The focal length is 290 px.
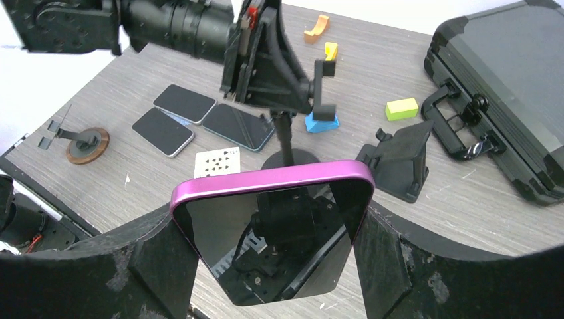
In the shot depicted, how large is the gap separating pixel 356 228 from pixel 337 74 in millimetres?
541

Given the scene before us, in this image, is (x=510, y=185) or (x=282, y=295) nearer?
(x=282, y=295)

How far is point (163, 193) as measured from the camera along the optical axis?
1.735 ft

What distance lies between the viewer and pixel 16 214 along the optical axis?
469 millimetres

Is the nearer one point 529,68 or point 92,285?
point 92,285

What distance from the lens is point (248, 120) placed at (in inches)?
22.74

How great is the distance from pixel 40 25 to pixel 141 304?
26.7cm

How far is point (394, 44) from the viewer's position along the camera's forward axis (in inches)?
24.94

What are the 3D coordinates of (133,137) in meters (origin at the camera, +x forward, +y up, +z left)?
(0.610, 0.050, 0.321)

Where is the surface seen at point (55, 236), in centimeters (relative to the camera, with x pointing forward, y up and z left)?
(50.4, -13.5, 40.4)

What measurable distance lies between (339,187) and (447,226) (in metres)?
0.41

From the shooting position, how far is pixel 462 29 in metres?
0.48

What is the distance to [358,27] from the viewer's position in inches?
26.77

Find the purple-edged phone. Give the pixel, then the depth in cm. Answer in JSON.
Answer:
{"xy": [272, 226], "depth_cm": 11.3}

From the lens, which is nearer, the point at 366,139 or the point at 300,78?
the point at 300,78

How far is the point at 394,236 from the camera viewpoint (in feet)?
0.28

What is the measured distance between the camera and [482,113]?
44.9 cm

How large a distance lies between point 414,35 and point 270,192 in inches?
26.85
